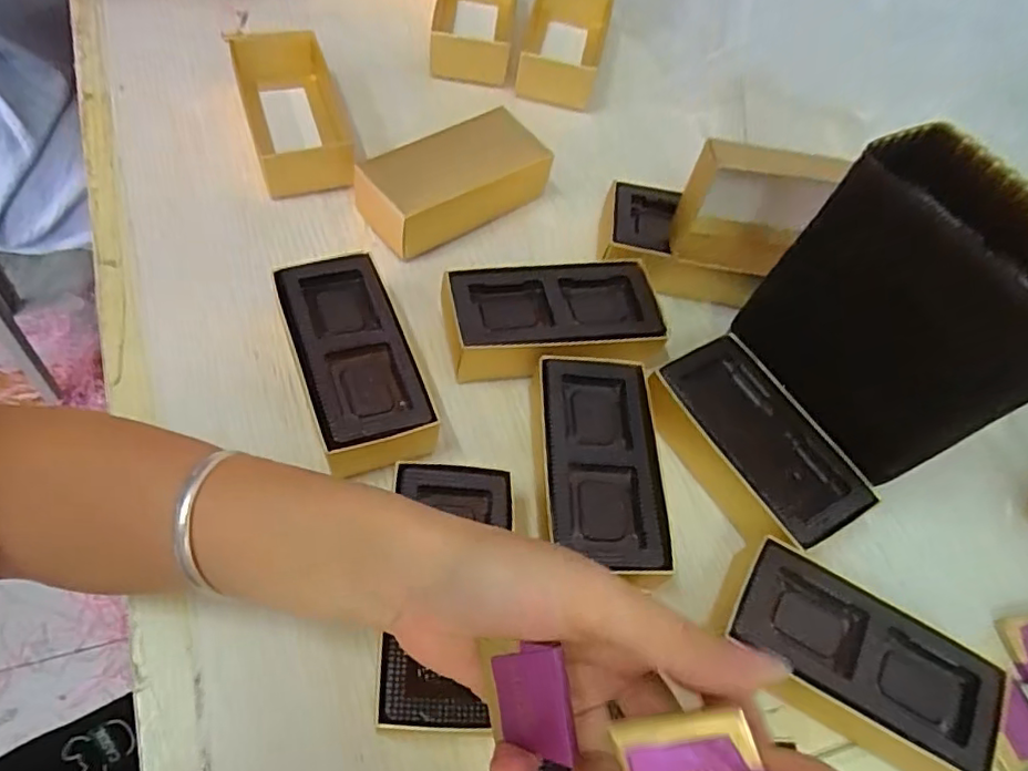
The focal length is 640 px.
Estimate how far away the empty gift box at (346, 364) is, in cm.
33.2
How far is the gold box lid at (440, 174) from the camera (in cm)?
39.5
